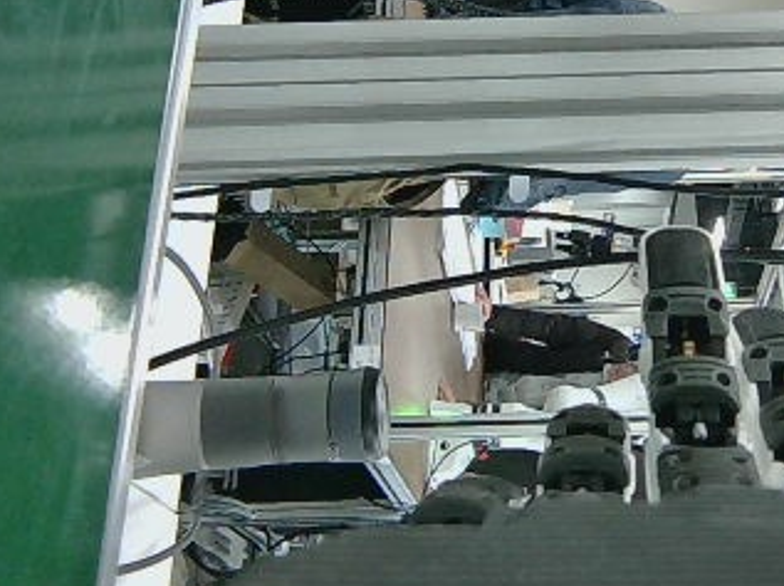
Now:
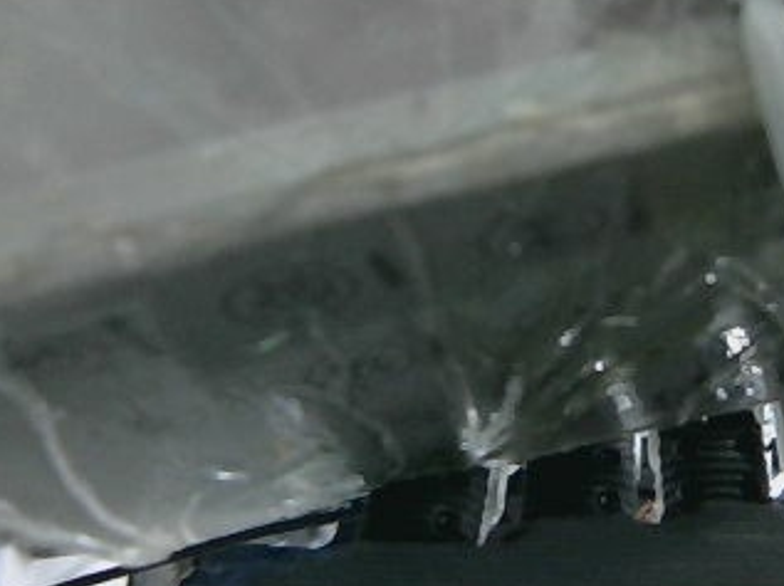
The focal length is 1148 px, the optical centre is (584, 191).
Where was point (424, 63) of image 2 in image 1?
out of view
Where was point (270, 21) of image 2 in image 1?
out of view
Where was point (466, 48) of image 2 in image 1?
out of view
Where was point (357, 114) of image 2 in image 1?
out of view
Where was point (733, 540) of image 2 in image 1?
on the gripper
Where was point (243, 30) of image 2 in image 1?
out of view
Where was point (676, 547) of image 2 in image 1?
on the gripper
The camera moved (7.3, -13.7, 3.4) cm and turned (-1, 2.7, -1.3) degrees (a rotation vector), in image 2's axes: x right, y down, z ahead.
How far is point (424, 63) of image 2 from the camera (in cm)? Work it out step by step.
In image 1: out of view, so can't triangulate
Depth ≈ 9.9 cm
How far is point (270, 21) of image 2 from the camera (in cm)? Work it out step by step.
In image 1: out of view, so can't triangulate
Depth ≈ 10.4 cm
